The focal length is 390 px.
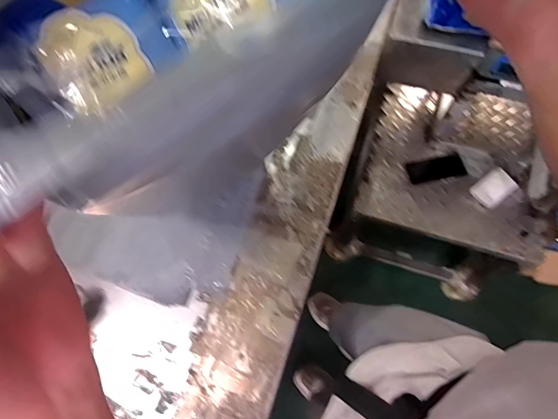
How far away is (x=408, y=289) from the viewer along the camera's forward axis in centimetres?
146.3

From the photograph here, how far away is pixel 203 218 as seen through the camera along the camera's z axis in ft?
2.556

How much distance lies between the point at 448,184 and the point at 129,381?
0.927m

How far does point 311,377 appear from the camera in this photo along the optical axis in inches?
50.41

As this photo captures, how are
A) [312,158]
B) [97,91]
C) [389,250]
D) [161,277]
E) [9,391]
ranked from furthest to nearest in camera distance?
1. [389,250]
2. [312,158]
3. [161,277]
4. [97,91]
5. [9,391]

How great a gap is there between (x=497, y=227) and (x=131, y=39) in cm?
109.5

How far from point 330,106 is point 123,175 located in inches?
18.73

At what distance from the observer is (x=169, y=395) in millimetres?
681

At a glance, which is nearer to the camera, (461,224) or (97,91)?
(97,91)

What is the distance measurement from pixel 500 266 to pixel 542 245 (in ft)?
0.771

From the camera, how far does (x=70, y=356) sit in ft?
0.520

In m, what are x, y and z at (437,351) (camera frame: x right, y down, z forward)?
(0.210, 0.189, 0.535)

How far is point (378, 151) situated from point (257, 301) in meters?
0.635

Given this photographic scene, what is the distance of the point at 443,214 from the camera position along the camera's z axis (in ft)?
3.541

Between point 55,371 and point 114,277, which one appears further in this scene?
point 114,277

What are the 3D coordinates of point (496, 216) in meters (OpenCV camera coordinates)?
(0.573, 0.018, 1.075)

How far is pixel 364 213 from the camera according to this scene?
111.1cm

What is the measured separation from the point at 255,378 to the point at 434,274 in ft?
3.048

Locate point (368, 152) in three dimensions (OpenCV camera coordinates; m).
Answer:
(0.259, -0.168, 1.155)

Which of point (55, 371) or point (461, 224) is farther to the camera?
point (461, 224)

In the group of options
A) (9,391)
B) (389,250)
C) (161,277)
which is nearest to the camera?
(9,391)

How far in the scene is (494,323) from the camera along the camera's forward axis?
136.6 cm

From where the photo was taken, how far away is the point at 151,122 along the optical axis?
2.438 feet
